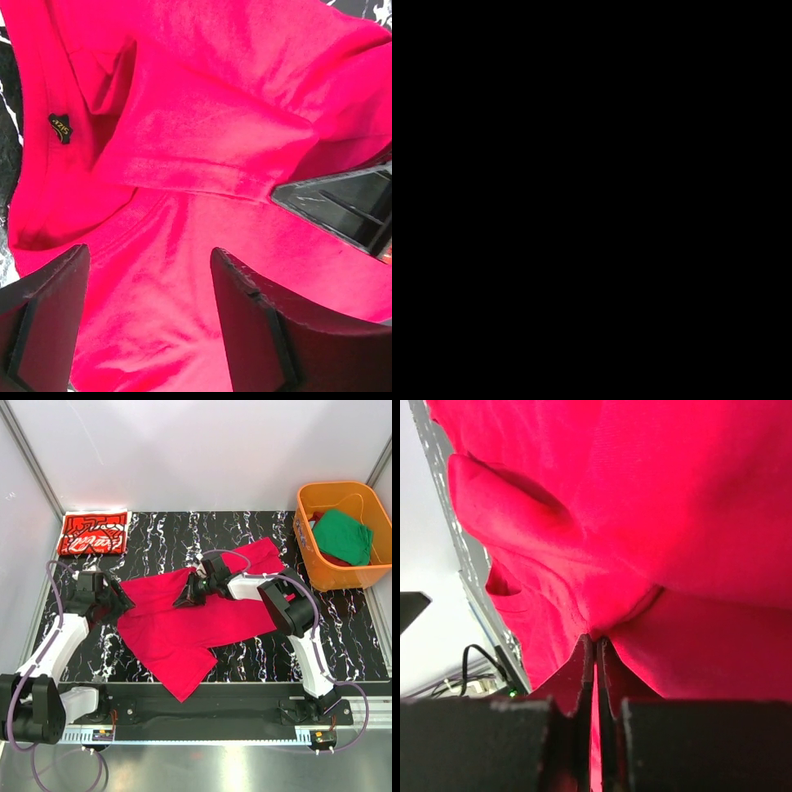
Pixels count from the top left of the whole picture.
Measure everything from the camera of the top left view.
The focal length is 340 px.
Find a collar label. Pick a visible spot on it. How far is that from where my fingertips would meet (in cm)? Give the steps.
Where the fingertips would meet: pixel (150, 255), depth ≈ 14.9 cm
Collar label: pixel (59, 127), depth ≈ 18.4 cm
Forward = object depth - fingertip depth = 18.4 - 14.9 = 3.5 cm
Right of the fingertips ≈ -5.0 cm
Down from the fingertips ≈ -6.5 cm
Straight-line distance = sqrt(forward^2 + right^2 + down^2) = sqrt(3.5^2 + (-5.0)^2 + (-6.5)^2) = 8.9 cm
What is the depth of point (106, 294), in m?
0.24
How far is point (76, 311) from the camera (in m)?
0.12
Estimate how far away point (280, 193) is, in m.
0.27
